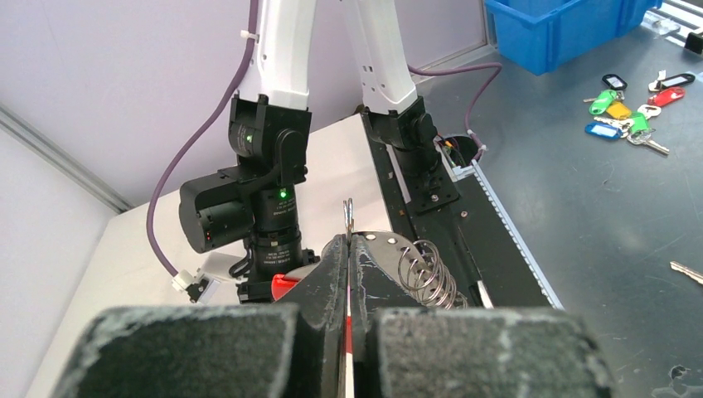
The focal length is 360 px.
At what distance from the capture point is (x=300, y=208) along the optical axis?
0.672 m

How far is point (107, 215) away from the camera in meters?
0.928

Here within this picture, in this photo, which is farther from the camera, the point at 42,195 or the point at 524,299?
the point at 42,195

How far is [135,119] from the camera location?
812 millimetres

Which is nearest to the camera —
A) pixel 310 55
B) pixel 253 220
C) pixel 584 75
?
pixel 253 220

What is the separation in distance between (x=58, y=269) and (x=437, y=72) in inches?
36.23

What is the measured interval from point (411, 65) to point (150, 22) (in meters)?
0.541

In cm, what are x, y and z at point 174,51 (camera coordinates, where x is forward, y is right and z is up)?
(72.3, -36.6, 30.4)

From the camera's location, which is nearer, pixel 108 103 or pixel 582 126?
pixel 582 126

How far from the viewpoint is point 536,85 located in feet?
2.098

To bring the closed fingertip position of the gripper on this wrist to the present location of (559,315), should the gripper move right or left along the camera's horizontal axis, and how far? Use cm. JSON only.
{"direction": "right", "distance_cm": 2.1}

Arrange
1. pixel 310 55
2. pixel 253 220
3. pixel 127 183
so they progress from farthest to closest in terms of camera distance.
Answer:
pixel 127 183 → pixel 310 55 → pixel 253 220

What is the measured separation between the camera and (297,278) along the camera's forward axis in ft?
1.270

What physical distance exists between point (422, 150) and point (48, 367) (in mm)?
777

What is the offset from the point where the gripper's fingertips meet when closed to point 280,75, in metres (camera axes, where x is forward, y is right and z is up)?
(0.190, -0.068, 0.137)

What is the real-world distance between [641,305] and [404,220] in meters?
0.306

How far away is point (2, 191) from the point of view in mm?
710

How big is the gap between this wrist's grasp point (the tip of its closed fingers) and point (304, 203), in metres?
0.537

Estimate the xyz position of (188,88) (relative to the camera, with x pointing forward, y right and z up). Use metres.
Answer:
(0.779, -0.363, 0.246)

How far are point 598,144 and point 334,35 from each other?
1.744 ft

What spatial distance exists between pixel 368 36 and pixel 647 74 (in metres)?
0.471

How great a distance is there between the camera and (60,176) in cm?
84.0

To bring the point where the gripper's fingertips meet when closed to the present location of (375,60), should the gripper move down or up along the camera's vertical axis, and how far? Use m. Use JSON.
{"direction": "up", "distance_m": 0.193}

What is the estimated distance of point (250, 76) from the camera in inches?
13.76

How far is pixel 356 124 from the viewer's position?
30.78 inches

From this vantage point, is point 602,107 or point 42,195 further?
point 42,195

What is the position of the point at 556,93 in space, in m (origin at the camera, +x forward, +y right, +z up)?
(0.609, 0.350, 0.184)
